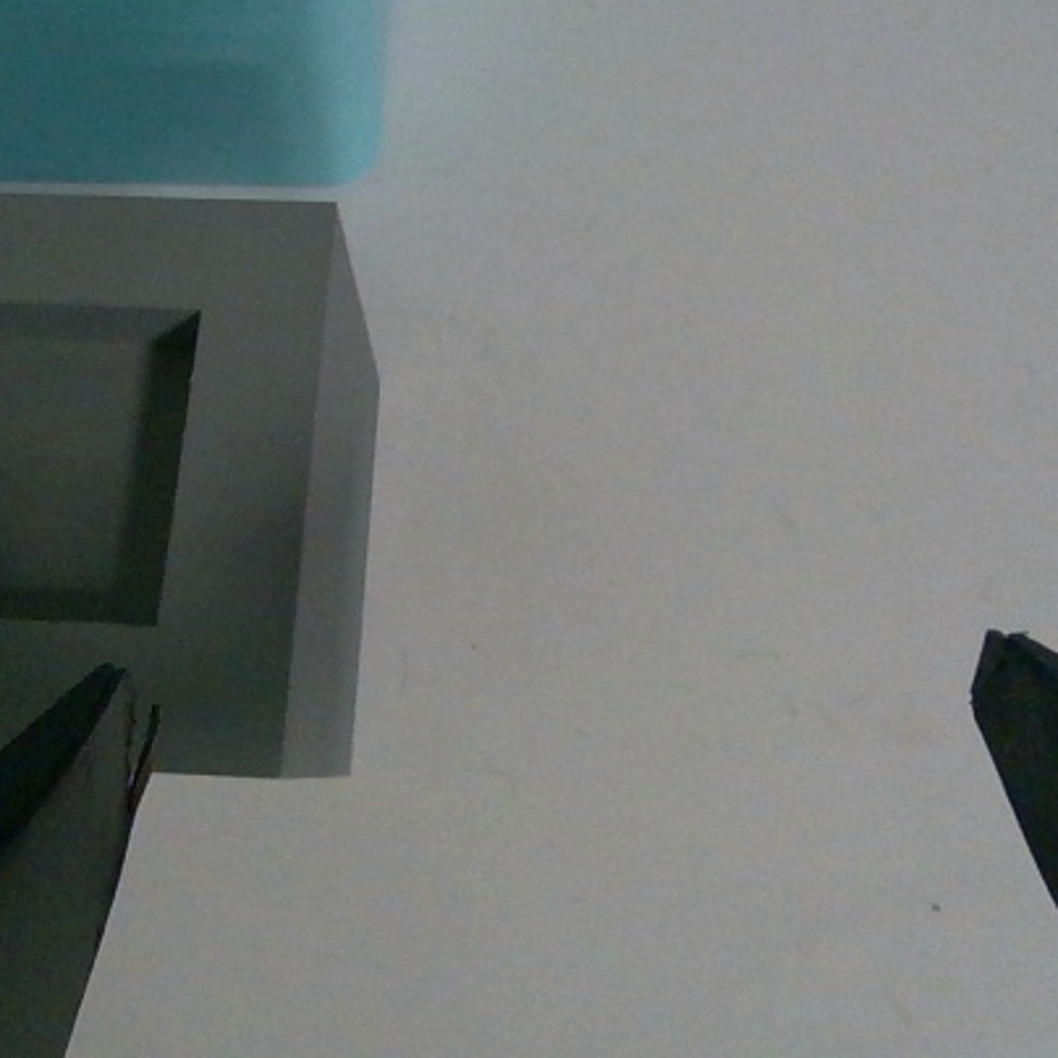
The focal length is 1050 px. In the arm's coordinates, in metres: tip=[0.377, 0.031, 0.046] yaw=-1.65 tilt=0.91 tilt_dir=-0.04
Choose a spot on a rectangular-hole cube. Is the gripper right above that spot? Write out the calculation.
Rectangular-hole cube: at (35, 485)
Spot straight below the gripper: (488, 779)
Gap right in the picture ≈ -0.074 m
Gap up in the picture ≈ 0.039 m
Picture right, in the arm's axes = (cos(yaw), sin(yaw)) = (cos(-1.65), sin(-1.65)) = (-0.079, -0.997)
Picture up, in the arm's axes = (-sin(yaw), cos(yaw)) = (0.997, -0.079)
Move = gap right × picture right + gap up × picture up = -0.074 × (-0.079, -0.997) + 0.039 × (0.997, -0.079) = (0.045, 0.071) m
New position = tip + move = (0.377, 0.031) + (0.045, 0.071) = (0.422, 0.102) m
Distance to move = √(0.045² + 0.071²) = 0.084 m
Lined up (within 0.02 m)? 0.084 ≥ 0.02, so no
